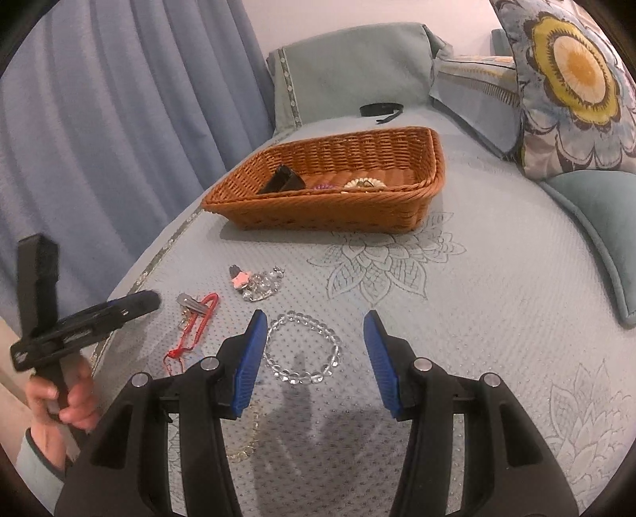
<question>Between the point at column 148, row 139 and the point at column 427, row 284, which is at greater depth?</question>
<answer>Of the point at column 148, row 139 and the point at column 427, row 284, the one farther from the camera is the point at column 148, row 139.</answer>
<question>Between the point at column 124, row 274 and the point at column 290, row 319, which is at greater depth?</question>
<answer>Of the point at column 124, row 274 and the point at column 290, row 319, the one farther from the camera is the point at column 124, row 274.</answer>
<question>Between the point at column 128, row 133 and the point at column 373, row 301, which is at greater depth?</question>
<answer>Of the point at column 128, row 133 and the point at column 373, row 301, the one farther from the camera is the point at column 128, row 133.</answer>
